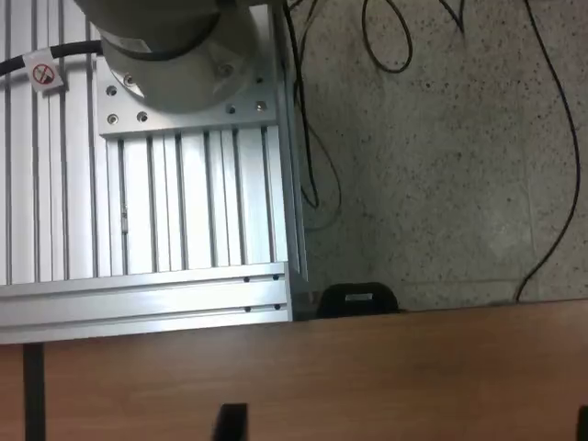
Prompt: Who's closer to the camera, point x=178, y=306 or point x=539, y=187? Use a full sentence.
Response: Measured from the camera, the closer of point x=178, y=306 and point x=539, y=187 is point x=178, y=306.

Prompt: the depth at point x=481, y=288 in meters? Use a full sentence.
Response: The scene depth at point x=481, y=288 is 1.53 meters.

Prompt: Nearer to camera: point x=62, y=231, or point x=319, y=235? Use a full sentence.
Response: Between point x=319, y=235 and point x=62, y=231, the nearer to the camera turns out to be point x=62, y=231.

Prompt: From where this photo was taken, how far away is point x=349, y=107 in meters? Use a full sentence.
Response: Point x=349, y=107 is at a depth of 1.62 meters.

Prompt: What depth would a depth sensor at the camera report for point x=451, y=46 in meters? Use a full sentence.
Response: The camera is separated from point x=451, y=46 by 1.63 meters.

